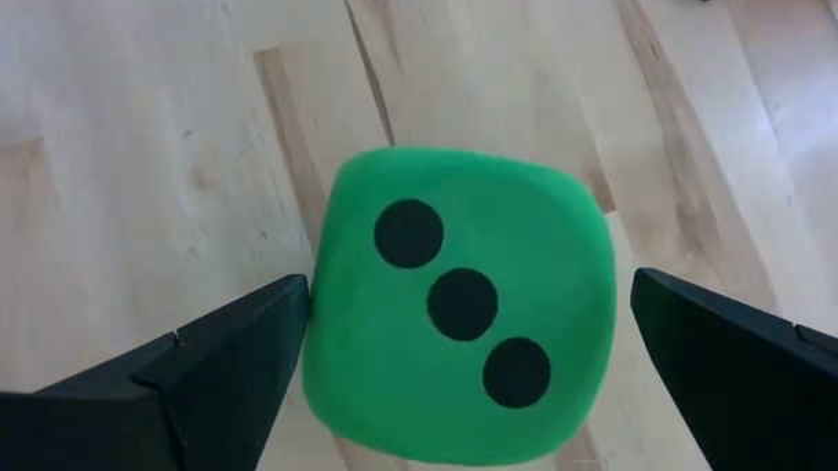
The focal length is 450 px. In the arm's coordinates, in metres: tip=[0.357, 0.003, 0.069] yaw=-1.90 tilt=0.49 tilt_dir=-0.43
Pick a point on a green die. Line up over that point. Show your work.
Green die: at (455, 347)
Where the gripper would land: (481, 296)
Gap right in the picture ≈ -0.006 m
Gap up in the picture ≈ -0.013 m
Picture right, in the arm's axes = (cos(yaw), sin(yaw)) = (cos(-1.90), sin(-1.90)) = (-0.323, -0.946)
Picture up, in the arm's axes = (-sin(yaw), cos(yaw)) = (0.946, -0.323)
Move = gap right · picture right + gap up · picture up = -0.006 · (-0.323, -0.946) + (-0.013) · (0.946, -0.323) = (-0.010, 0.010) m
New position = tip + move = (0.357, 0.003) + (-0.010, 0.010) = (0.347, 0.013) m
Length of the move = √((-0.010)² + 0.010²) = 0.014 m
Already lined up (within 0.02 m)? 0.014 < 0.02, so yes
